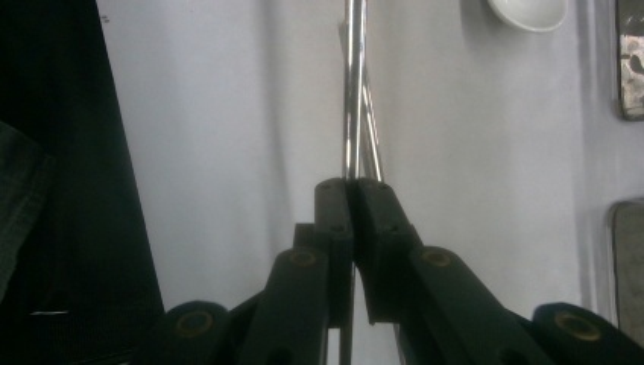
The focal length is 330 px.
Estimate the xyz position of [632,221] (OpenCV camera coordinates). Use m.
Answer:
(0.176, 0.022, 0.186)

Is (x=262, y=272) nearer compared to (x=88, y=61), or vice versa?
(x=262, y=272)

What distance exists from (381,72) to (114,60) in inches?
4.78

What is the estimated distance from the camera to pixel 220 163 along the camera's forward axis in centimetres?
15.3

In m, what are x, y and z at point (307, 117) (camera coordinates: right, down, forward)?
(-0.007, -0.031, 0.159)

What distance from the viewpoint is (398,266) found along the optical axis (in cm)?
7.2

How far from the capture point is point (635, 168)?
0.200 metres

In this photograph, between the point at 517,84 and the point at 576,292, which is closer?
the point at 517,84

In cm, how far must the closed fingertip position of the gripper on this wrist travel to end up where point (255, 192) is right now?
6.1

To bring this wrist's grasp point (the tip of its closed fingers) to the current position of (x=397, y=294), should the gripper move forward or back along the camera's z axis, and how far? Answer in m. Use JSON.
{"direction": "back", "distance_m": 0.038}

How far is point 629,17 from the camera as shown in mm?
179

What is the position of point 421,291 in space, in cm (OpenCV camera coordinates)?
(1.9, 2.0, 6.2)

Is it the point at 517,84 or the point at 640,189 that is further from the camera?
the point at 640,189

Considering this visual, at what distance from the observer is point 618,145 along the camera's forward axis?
0.196 m

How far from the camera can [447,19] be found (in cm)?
16.8

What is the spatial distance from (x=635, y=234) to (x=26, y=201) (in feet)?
1.128

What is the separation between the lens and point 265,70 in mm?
153

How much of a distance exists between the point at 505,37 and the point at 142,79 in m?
0.183

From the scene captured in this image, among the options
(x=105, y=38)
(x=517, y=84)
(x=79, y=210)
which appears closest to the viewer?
(x=105, y=38)

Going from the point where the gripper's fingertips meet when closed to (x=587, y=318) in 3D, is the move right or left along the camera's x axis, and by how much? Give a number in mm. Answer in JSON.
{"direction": "right", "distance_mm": 34}

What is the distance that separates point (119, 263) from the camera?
213 millimetres

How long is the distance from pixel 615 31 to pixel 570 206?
0.334 feet

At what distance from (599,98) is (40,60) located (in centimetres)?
32.0

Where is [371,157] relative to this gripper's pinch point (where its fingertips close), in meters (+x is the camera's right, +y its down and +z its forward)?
(0.016, -0.019, 0.053)

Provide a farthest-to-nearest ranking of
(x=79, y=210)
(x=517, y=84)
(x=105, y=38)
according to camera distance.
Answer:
(x=79, y=210) > (x=517, y=84) > (x=105, y=38)

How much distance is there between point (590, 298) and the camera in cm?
20.2

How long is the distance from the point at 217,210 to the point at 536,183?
175 mm
